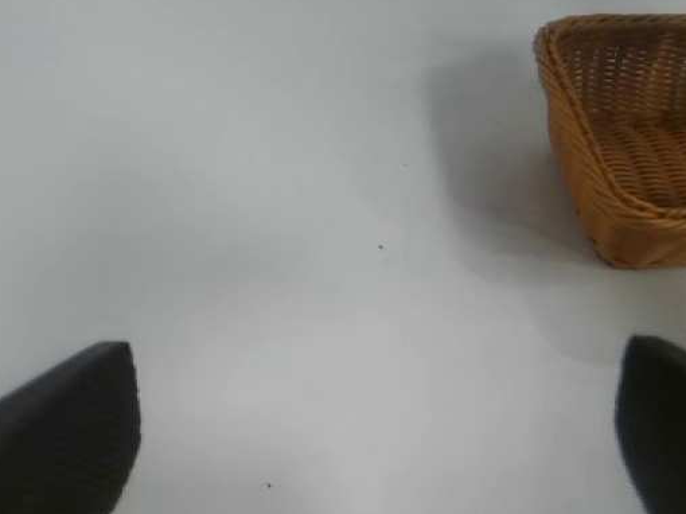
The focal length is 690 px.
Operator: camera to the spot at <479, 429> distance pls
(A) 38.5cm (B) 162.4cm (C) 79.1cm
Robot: A
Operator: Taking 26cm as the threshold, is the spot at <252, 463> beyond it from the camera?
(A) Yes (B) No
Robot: A
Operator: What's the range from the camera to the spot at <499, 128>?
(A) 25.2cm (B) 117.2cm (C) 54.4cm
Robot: C
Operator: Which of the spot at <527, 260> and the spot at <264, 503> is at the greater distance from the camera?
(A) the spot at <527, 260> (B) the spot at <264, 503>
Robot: A
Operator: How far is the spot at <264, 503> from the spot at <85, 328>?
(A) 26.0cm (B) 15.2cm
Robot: B
